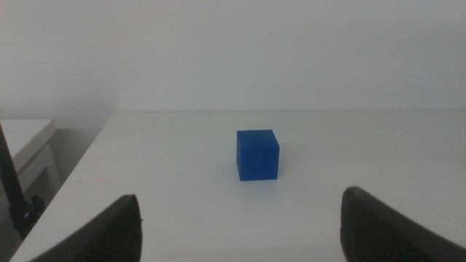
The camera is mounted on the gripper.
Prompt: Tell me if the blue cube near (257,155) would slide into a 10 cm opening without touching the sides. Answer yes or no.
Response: Yes

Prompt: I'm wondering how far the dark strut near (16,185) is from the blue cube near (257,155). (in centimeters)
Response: Roughly 34.1 cm

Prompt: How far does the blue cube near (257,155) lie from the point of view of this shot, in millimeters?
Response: Roughly 416 mm

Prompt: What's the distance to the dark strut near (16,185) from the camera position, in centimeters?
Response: Roughly 46.3 cm

